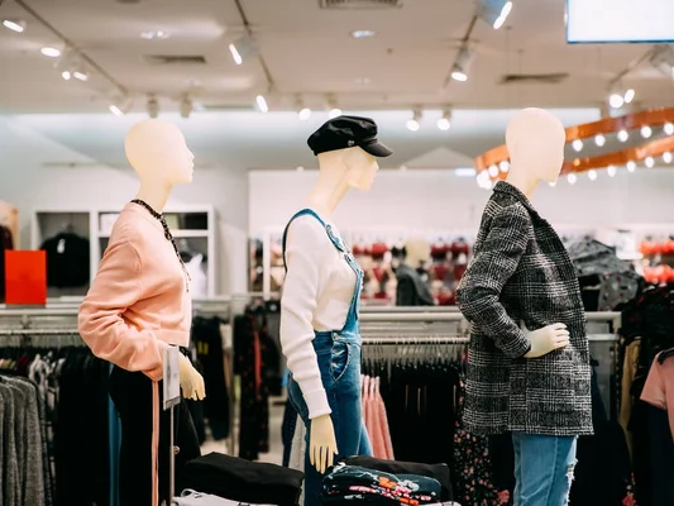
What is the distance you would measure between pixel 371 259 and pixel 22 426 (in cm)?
734

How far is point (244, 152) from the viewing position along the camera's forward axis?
1125cm

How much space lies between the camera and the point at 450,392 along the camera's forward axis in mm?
3662

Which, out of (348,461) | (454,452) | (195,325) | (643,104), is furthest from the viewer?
(643,104)

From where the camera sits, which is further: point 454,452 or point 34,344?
point 34,344

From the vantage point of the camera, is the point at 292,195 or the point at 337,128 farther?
the point at 292,195

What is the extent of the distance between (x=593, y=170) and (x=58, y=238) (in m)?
6.11

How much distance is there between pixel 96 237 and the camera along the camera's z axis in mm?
10737

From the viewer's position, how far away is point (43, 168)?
11.2 metres

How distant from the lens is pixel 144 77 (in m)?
8.82

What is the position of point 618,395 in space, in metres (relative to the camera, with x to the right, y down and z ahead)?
(1.18, 0.59, 3.79)

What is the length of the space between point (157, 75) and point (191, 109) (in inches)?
42.7

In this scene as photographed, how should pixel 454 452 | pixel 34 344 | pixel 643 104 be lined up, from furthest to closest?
pixel 643 104 > pixel 34 344 > pixel 454 452

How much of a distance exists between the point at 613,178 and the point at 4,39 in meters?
6.97

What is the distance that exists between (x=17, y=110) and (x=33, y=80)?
1.88 metres

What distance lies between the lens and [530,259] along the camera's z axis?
2.41 meters

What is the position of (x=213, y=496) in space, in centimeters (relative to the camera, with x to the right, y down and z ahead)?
(-30, 58, 217)

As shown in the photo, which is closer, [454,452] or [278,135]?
[454,452]

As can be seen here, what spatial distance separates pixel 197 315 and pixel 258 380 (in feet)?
1.90

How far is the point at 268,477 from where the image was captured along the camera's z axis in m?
2.17

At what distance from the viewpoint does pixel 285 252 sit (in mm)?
2456

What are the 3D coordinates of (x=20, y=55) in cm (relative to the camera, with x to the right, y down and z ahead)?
(-273, -171, 787)

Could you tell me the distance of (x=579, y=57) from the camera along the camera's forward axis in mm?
7989
